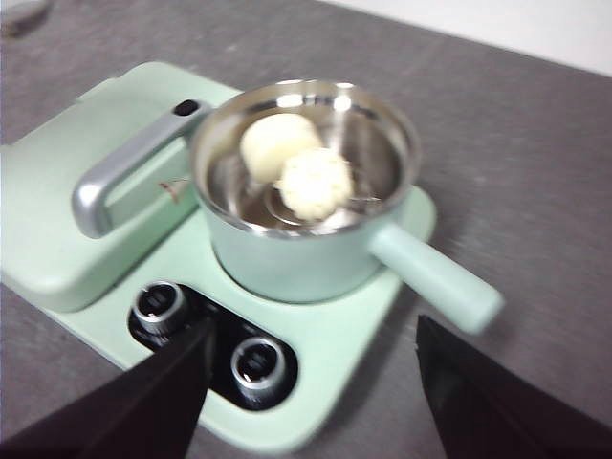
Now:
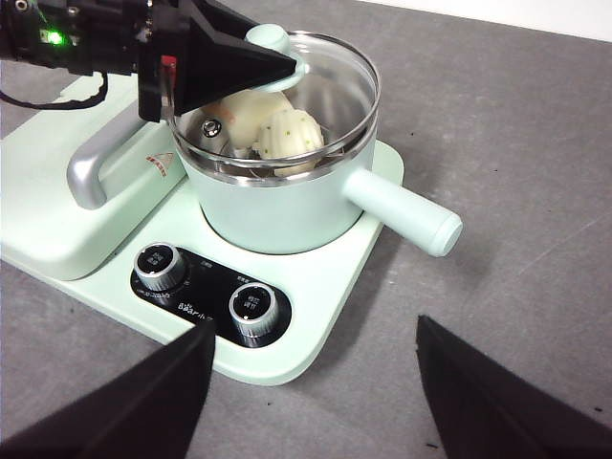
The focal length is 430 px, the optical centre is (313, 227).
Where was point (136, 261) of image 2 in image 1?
[135, 300]
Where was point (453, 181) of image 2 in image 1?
[484, 230]
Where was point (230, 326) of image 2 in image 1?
[231, 384]
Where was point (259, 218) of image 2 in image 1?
[273, 268]
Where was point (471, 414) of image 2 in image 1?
on the gripper
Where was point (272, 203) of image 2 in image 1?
[289, 255]
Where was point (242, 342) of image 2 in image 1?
[240, 402]
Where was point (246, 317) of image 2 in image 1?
[248, 378]
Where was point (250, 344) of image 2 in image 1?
[249, 406]
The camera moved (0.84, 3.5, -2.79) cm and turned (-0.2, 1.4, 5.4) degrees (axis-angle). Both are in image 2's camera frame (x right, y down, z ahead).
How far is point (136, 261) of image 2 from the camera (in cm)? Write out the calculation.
Same point in image 1: (135, 300)
Lens distortion: small
Without the rotation = (135, 300) rotated by (0.2, -1.4, -5.4) degrees = (130, 316)
Shift in y = 316 - 261 = 55 px
Pixels from centre = 316 - 227 = 89 px
Depth = (focal length × move down - pixels from centre × move ahead) / shift = (430 × 3.5 - 89 × (-2.79)) / 55 = (1505 - (-248.31)) / 55 = 1753.31 / 55 = 31.9 cm
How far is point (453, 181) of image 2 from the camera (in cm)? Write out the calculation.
Same point in image 1: (484, 230)
Lens distortion: small
Without the rotation = (484, 230) rotated by (0.2, -1.4, -5.4) degrees = (471, 213)
Shift in y = 213 - 181 = 32 px
Pixels from centre = 213 - 227 = -14 px
Depth = (focal length × move down - pixels from centre × move ahead) / shift = (430 × 3.5 - (-14) × (-2.79)) / 32 = (1505 - 39.06) / 32 = 1465.94 / 32 = 45.8 cm
